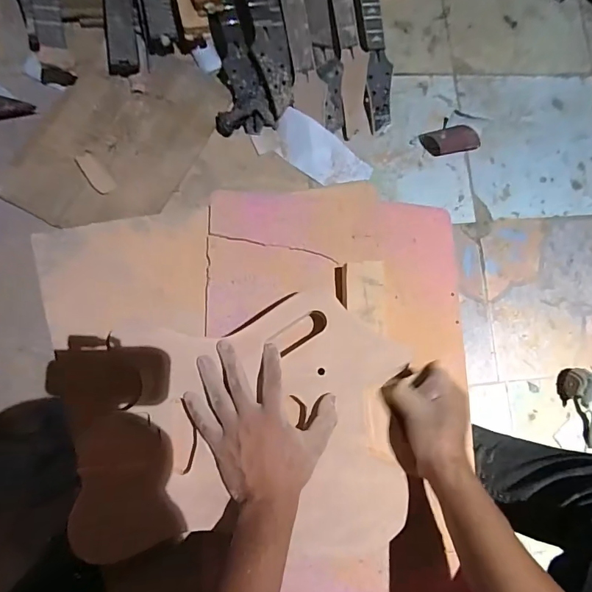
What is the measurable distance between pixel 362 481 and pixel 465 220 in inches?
30.66

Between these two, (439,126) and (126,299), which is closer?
(126,299)

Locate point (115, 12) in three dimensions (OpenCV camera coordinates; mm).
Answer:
(-382, -602, 1030)

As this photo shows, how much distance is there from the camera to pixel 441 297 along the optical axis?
55.0 cm

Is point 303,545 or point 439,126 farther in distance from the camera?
point 439,126

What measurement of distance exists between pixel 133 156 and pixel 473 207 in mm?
805

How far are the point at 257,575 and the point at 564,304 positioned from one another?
0.979m

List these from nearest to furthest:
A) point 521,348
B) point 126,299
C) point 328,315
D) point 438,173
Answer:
point 328,315
point 126,299
point 521,348
point 438,173

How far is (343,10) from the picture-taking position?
1043 mm

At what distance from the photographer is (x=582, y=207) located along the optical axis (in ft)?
3.403

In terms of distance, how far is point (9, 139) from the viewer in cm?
99.5

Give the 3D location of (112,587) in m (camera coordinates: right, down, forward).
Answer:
(-0.214, 0.345, 0.462)

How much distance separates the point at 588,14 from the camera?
1.166 metres

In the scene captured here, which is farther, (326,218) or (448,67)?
(448,67)

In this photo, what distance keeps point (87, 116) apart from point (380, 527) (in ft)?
3.359

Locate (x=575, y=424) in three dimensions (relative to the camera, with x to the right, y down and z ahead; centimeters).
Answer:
(66.3, 30.5, 88.7)

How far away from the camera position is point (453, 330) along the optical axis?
53.4 cm

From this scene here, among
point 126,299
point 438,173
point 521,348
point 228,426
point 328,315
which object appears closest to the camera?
point 228,426

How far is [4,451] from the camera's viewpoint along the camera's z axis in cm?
86.4

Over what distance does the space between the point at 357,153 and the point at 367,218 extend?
52.1 cm

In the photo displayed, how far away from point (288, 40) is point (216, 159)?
30.5 centimetres

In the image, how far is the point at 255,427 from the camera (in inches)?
16.21

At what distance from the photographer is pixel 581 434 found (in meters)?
0.880
